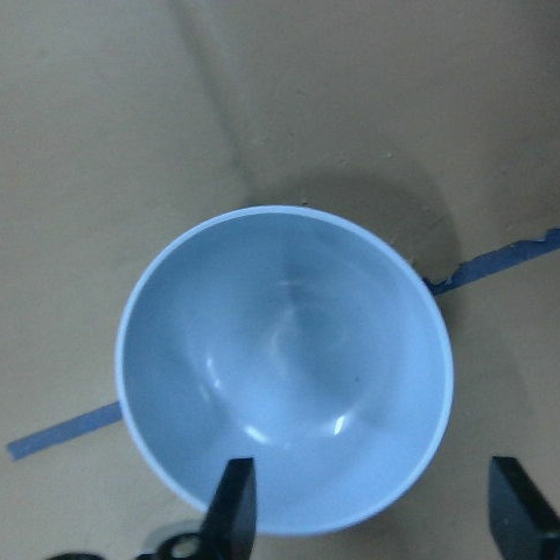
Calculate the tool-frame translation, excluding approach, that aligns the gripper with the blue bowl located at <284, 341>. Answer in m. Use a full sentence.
In the plane at right angles to the fingers, the tool must move to align with the blue bowl located at <284, 341> by 0.039 m to the left and 0.014 m up.
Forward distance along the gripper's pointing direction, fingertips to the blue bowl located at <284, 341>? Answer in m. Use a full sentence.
Counting only the direction the gripper points, the blue bowl located at <284, 341> is ahead of the jaw tips by 0.124 m.
